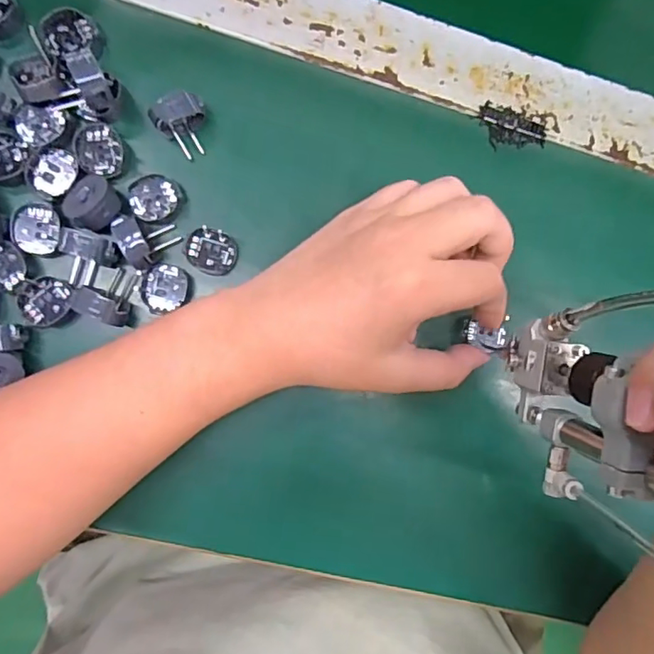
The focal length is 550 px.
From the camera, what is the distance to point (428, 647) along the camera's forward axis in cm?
35.4

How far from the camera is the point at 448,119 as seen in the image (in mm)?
337

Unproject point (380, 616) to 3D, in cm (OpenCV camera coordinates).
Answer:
(3.6, 19.0, 35.2)

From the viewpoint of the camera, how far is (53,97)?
12.16 inches

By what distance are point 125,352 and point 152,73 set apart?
0.166 metres

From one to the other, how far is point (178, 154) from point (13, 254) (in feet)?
0.345

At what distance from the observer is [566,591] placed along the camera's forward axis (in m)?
0.326

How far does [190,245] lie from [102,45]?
120 millimetres

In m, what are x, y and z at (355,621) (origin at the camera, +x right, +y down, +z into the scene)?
(0.019, 0.184, 0.336)

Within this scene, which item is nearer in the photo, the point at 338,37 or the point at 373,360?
the point at 373,360

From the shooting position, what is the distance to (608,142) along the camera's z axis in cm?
34.3

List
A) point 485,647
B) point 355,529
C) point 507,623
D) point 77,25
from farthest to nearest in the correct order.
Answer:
point 507,623 > point 485,647 > point 355,529 > point 77,25

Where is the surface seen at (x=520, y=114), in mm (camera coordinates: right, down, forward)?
(122, -133, 338)

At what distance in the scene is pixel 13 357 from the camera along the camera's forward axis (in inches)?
12.10

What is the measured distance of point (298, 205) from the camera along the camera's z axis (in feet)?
1.080

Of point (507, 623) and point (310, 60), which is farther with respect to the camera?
point (507, 623)

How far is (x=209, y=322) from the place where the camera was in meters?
0.274

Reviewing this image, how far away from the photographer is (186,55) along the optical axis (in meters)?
0.328

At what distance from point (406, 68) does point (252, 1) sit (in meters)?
0.098

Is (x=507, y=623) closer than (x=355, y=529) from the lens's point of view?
No

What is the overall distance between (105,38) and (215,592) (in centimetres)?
32.7

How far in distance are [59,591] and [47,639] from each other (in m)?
0.038

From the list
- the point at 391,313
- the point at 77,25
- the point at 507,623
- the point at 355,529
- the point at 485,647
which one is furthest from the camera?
the point at 507,623
